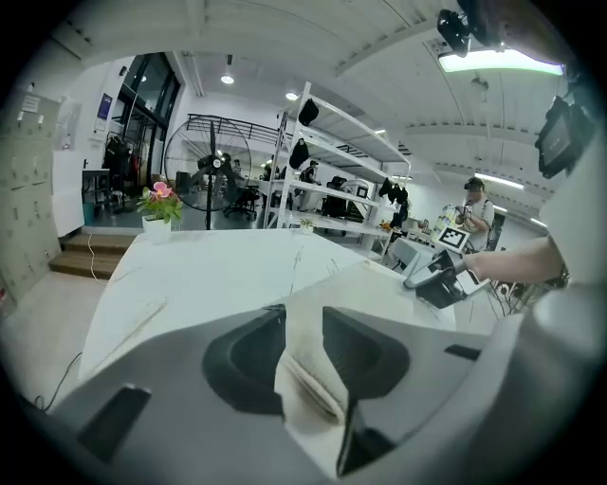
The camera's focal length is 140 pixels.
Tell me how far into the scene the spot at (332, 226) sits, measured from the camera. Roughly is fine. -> 1.7 m from the camera.
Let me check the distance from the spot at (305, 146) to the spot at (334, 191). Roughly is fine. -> It's about 0.6 m.
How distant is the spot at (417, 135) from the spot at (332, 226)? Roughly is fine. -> Around 3.0 m, point to point.
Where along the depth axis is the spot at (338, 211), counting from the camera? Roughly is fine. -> About 2.9 m.
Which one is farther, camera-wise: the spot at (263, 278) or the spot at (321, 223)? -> That would be the spot at (321, 223).
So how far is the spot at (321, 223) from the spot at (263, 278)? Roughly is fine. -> About 1.4 m apart.
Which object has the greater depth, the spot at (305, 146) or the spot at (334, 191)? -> The more distant is the spot at (334, 191).
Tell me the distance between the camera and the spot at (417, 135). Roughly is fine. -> It's 2.2 m away.
